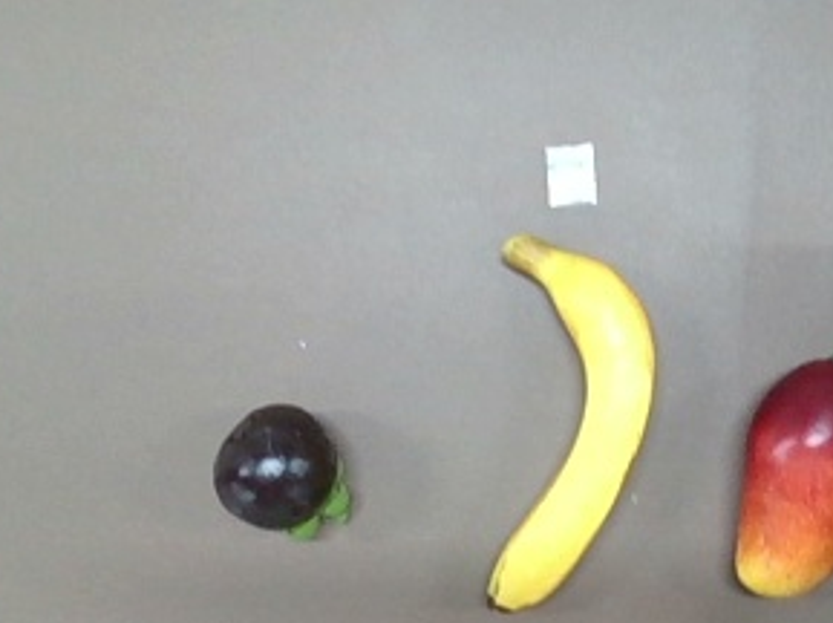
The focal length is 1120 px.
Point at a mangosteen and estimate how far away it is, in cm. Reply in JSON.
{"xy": [281, 468], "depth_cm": 53.3}
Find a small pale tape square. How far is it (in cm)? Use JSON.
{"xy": [569, 174], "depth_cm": 56.5}
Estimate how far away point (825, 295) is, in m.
0.570
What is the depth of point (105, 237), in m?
0.576
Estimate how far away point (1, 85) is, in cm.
56.6
